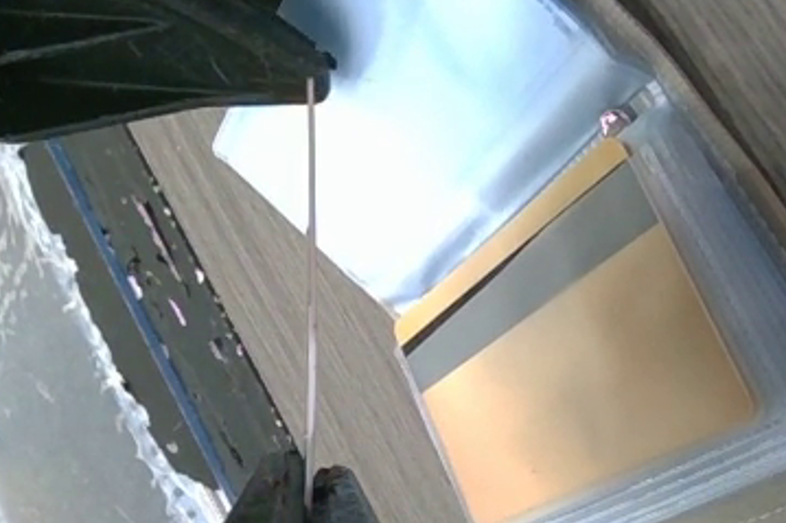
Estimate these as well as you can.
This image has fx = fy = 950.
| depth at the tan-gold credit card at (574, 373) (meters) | 0.184 |
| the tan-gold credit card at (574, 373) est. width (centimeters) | 4.8 |
